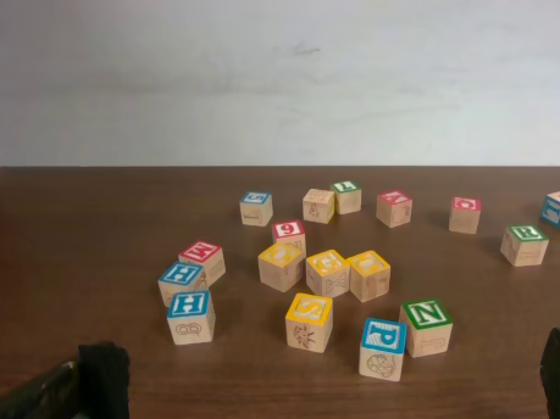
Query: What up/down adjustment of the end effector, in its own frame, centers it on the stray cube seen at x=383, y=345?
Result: down: 12.8 centimeters
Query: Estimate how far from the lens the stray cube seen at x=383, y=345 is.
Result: 27.7 centimeters
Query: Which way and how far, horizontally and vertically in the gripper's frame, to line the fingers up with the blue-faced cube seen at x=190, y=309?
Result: left: 10.2 centimeters / down: 12.5 centimeters
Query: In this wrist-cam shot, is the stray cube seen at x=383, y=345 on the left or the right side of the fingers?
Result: right
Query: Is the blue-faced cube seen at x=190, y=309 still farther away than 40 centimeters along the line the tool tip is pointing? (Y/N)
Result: N
